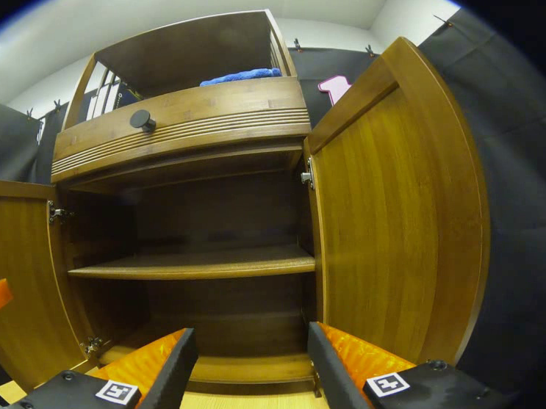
what depth is the spot at pixel (256, 252) at
56.7 cm
Say the depth of the spot at pixel (411, 312).
14.7 cm
How far would I have to move to get from the spot at pixel (124, 252) to the spot at pixel (386, 140) in a straight line?
78.7 cm
Where along the depth axis is the spot at pixel (106, 79), counting from the camera?
63.2 cm
The spot at pixel (226, 322) is how far from the camera?
72.2 cm
From the camera, how far is the spot at pixel (124, 252)?
65.1 cm
I need to know if the spot at pixel (355, 263) is closer than 13 cm to the camera. (yes/no)
no
Measure how far the spot at pixel (355, 263) and the spot at pixel (106, 79) are from each other.
105.3 cm
